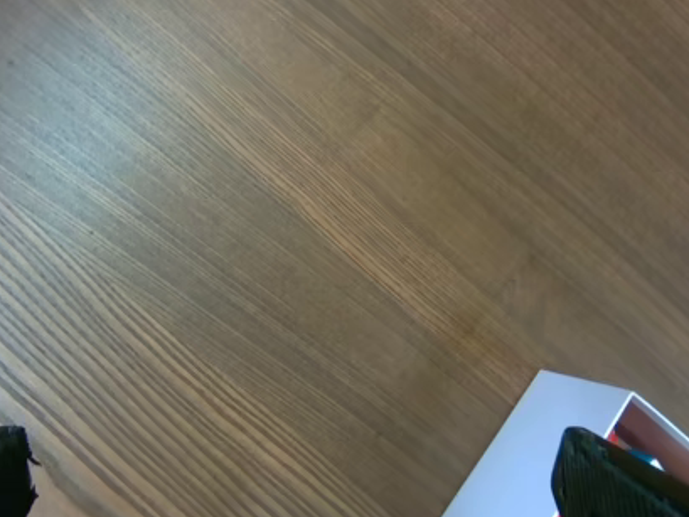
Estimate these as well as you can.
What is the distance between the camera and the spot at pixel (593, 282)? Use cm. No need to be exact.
45 centimeters.
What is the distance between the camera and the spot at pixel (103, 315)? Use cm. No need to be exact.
35 centimeters.
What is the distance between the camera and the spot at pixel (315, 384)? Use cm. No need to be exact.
39 centimeters.
